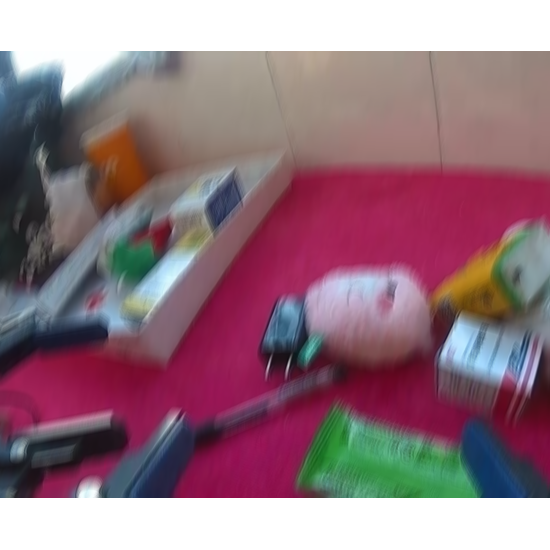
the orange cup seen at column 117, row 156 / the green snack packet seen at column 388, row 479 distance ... 57.6 cm
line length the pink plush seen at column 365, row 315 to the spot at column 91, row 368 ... 25.8 cm
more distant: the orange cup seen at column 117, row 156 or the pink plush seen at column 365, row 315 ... the orange cup
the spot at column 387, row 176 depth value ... 39.6 cm
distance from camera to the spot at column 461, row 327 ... 15.6 cm
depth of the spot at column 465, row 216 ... 28.7 cm
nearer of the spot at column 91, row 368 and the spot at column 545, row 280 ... the spot at column 545, row 280
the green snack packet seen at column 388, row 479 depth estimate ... 12.8 cm
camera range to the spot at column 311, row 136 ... 44.3 cm
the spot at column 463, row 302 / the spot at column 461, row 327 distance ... 1.6 cm
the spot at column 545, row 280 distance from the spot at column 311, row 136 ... 37.3 cm
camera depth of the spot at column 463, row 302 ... 16.3 cm
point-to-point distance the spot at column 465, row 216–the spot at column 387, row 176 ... 13.3 cm
